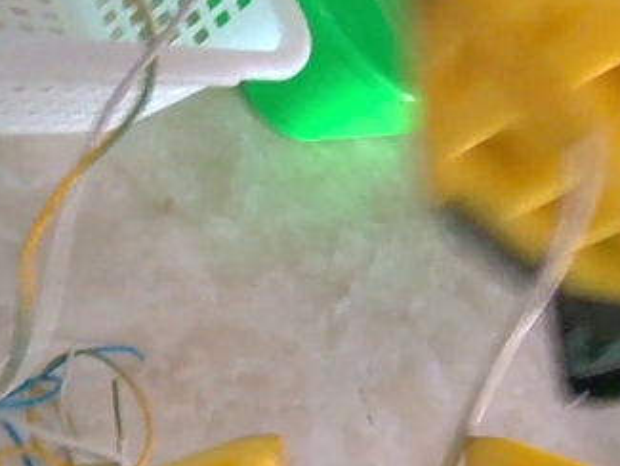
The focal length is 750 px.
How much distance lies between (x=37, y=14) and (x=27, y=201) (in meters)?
0.108

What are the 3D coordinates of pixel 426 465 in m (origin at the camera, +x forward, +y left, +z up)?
(0.410, -0.064, -0.126)

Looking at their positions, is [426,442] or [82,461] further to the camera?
[426,442]

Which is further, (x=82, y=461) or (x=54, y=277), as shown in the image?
(x=54, y=277)

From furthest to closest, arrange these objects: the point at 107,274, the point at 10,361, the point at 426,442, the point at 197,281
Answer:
the point at 426,442 → the point at 197,281 → the point at 107,274 → the point at 10,361

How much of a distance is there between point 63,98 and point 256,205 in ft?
0.487

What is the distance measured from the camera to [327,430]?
377 millimetres

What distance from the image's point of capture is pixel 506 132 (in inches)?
3.73

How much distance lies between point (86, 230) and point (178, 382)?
0.079 metres

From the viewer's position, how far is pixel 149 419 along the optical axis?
316 millimetres

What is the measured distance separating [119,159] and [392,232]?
0.199 m

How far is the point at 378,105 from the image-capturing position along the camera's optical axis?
0.413 metres

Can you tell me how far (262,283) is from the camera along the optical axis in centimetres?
39.8

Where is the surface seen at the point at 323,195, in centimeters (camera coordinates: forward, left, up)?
(47.1, -0.9, 2.4)

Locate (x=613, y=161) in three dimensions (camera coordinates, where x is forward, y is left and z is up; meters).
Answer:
(0.088, -0.037, 0.009)

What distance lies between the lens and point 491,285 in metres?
0.554

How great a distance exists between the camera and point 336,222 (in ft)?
1.531

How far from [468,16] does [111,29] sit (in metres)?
0.337

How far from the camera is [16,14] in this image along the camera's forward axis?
36.9 cm

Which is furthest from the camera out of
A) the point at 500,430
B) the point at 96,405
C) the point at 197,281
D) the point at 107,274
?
the point at 500,430

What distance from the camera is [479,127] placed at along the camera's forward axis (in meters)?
0.091

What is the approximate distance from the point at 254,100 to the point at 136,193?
12.1 centimetres

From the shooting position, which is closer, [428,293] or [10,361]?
[10,361]
